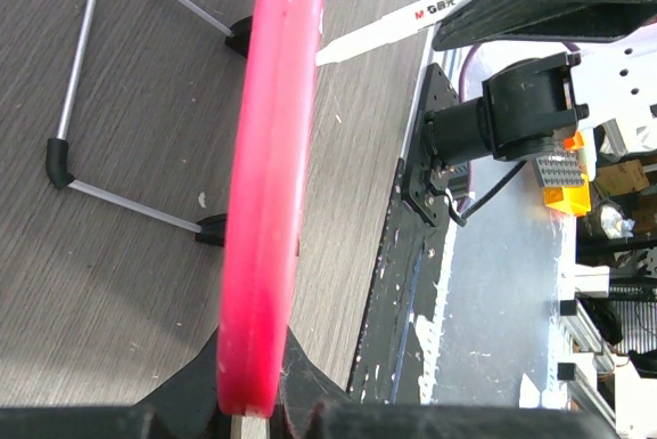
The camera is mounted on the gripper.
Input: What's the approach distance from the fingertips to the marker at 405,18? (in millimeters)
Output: 106 mm
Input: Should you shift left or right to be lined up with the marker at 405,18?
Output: Right
